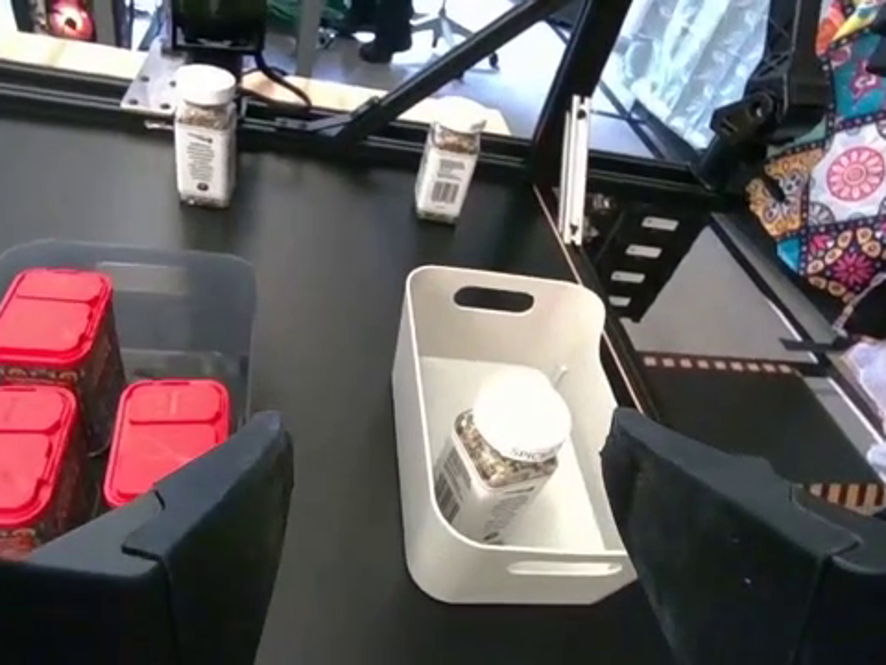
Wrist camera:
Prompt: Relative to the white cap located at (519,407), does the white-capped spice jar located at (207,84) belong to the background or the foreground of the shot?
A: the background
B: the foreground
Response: A

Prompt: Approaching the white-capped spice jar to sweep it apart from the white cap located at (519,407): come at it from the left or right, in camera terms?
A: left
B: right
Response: B

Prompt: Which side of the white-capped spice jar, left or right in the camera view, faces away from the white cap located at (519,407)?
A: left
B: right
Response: A

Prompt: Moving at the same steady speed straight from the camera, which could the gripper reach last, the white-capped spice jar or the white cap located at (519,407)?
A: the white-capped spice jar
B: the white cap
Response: A

